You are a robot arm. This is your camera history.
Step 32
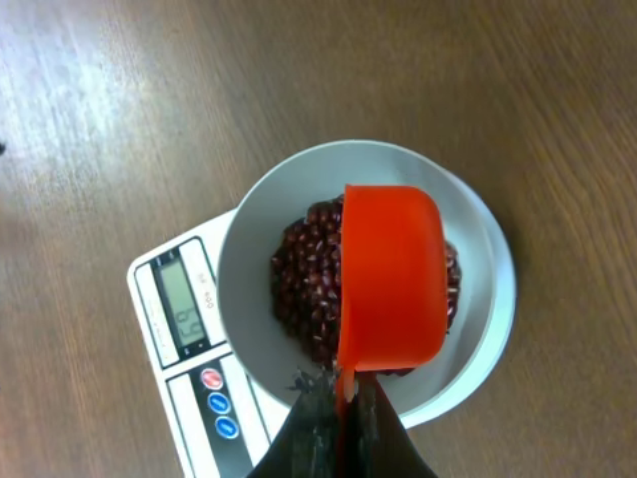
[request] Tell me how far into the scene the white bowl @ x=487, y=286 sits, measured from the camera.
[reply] approx. 17.2 centimeters
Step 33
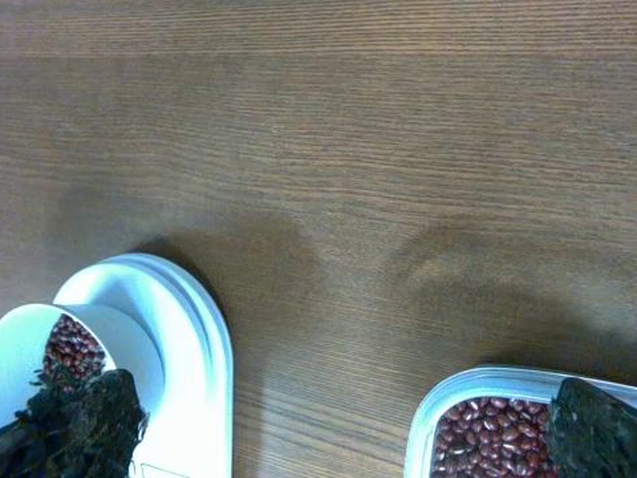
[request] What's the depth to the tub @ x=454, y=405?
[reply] approx. 20.3 centimeters
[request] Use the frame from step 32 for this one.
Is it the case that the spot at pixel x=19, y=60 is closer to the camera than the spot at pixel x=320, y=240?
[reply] no
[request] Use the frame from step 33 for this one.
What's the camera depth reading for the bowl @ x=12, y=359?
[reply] approx. 31.0 centimeters
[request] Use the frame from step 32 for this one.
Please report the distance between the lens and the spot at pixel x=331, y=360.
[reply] approx. 21.2 centimeters
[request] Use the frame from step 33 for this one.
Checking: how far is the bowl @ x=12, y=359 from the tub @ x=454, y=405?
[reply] approx. 29.5 centimeters
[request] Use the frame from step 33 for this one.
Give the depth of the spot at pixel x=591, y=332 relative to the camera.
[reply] approx. 23.9 centimeters
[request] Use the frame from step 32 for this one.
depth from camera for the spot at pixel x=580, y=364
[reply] approx. 22.8 centimeters
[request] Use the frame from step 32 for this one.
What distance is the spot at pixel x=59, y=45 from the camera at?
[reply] approx. 35.5 centimeters
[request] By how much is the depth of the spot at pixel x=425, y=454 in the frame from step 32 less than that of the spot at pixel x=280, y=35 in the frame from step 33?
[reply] 5.1 centimeters
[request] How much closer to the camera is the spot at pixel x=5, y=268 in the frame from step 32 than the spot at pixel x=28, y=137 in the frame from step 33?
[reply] 5.2 centimeters
